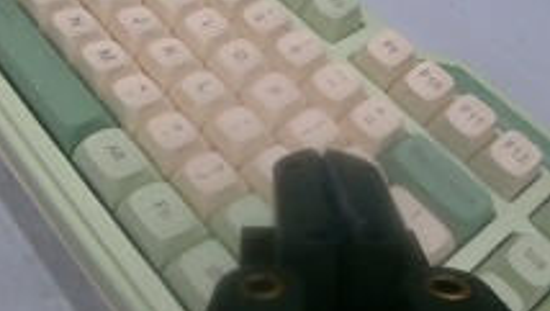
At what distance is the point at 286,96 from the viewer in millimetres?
186

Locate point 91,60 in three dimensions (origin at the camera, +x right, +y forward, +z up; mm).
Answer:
(-59, 182, 31)

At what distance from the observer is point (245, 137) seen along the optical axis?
173 mm

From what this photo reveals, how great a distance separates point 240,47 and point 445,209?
8.8cm

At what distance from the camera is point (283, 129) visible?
7.13 inches

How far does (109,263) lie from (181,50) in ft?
0.257

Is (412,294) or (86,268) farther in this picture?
(86,268)

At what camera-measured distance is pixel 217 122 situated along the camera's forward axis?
6.92 inches

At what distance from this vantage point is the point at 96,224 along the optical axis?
0.156 meters

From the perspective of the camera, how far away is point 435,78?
0.195 m

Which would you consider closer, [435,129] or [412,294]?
[412,294]

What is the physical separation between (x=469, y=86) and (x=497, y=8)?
120 mm

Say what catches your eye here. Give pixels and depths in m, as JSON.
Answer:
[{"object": "keys", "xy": [155, 39], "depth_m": 0.197}]

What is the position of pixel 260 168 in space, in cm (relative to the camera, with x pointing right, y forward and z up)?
(-0.4, 16.8, -0.4)

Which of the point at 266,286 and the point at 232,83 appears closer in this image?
the point at 266,286

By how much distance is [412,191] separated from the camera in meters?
0.174

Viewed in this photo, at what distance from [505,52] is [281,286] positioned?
0.820 ft

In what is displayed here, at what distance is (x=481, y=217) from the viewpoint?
0.169m
